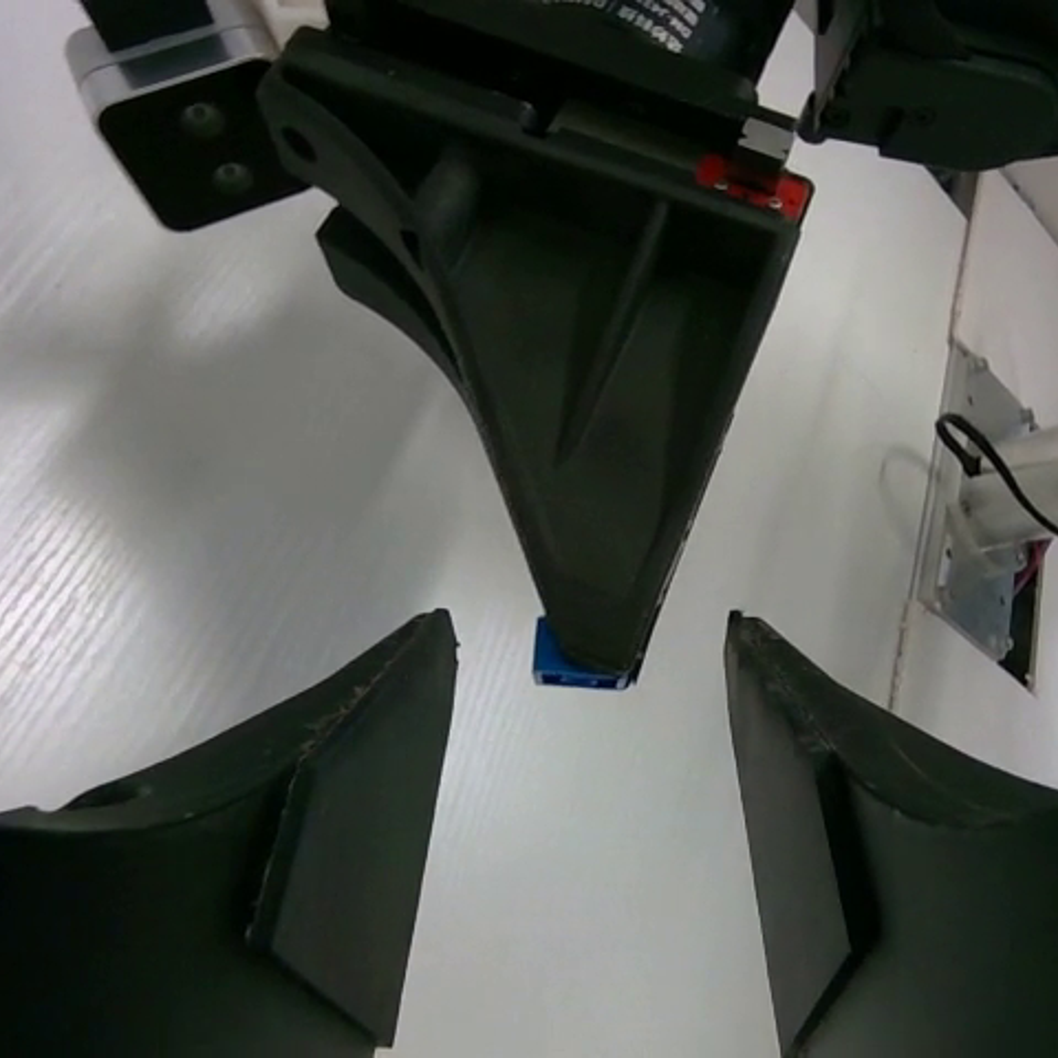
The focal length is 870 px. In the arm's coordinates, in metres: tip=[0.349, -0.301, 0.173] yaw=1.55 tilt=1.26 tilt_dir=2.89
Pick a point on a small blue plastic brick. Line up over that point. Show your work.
Small blue plastic brick: pixel (556, 671)
Where the gripper would land: (586, 637)
Error right in the image ≈ -0.008 m
Error up in the image ≈ -0.007 m
Image right, in the arm's axes = (cos(yaw), sin(yaw)) = (cos(1.55), sin(1.55)) = (0.021, 1.000)
Image up, in the arm's axes = (-sin(yaw), cos(yaw)) = (-1.000, 0.021)
Move = error right * image right + error up * image up = -0.008 * (0.021, 1.000) + (-0.007) * (-1.000, 0.021) = (0.007, -0.008) m
Goal = tip + move = (0.349, -0.301) + (0.007, -0.008) = (0.356, -0.309) m
Distance to move = sqrt(0.007^2 + (-0.008)^2) = 0.011 m
Lined up already (within 0.02 m)? 0.011 < 0.02, so yes
